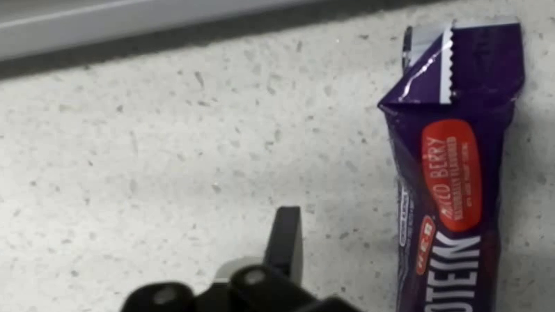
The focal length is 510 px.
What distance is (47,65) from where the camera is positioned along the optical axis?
181 mm

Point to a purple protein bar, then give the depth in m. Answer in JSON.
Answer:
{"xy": [450, 200], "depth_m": 0.158}

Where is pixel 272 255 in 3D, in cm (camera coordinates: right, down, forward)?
(-0.1, 2.5, 12.7)

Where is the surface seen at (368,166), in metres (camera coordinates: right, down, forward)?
(0.033, 0.004, 0.183)

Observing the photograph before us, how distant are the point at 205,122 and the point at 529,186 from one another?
4.75 inches

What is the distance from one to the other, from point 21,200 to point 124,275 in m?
0.046

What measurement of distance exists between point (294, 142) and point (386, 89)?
37 mm

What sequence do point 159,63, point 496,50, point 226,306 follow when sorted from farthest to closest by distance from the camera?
1. point 159,63
2. point 496,50
3. point 226,306

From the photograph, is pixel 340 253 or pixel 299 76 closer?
pixel 299 76

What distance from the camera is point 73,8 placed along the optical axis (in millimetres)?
157

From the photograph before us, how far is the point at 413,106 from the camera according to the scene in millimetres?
152

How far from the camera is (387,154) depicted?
0.592 feet

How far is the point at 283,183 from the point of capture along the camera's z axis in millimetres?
188

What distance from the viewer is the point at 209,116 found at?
0.597 ft

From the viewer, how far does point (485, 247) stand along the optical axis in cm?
16.3

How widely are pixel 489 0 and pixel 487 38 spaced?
1.5 cm

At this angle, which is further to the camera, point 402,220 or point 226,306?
point 402,220

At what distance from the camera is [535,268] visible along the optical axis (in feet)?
0.625
